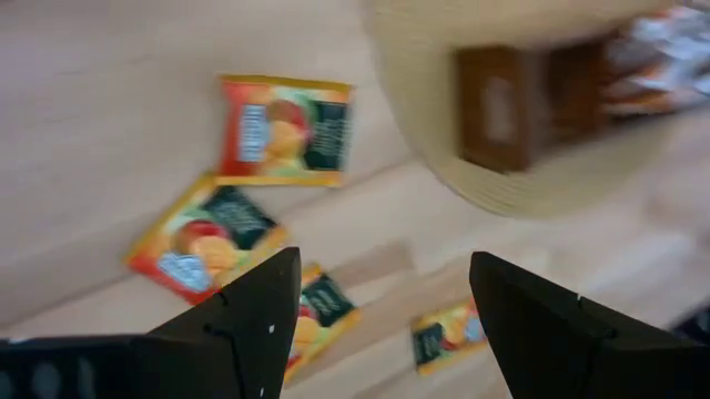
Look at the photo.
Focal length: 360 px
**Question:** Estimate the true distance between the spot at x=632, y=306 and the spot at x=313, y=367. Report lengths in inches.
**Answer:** Straight line: 19.0 inches.

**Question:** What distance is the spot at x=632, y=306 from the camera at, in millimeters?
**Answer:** I'd say 508 millimeters.

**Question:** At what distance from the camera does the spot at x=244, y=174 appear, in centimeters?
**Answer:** Depth: 22.2 centimeters.

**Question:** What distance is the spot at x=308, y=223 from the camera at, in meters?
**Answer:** That's 0.255 meters.

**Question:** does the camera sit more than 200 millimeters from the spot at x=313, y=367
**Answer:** yes

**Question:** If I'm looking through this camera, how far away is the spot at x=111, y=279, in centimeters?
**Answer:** Approximately 20.9 centimeters.

